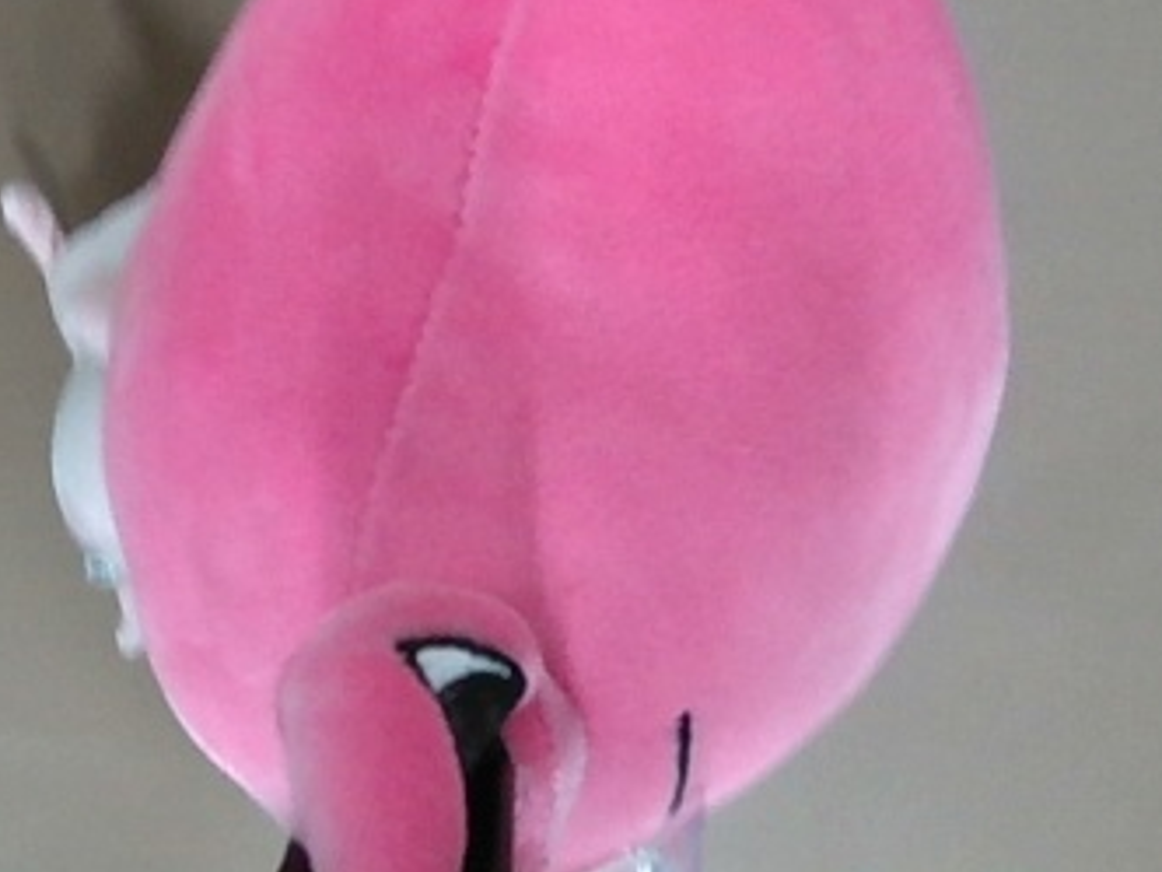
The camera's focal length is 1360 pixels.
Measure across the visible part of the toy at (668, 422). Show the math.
Actual size ≈ 12.3 cm
Endpoints: (136, 618), (1003, 300)
Size in the image = √((1003 - 136)² + (618 - 300)²) = 923 px
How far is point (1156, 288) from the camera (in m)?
0.520
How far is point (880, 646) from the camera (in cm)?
19.2
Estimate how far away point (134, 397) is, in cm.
17.4
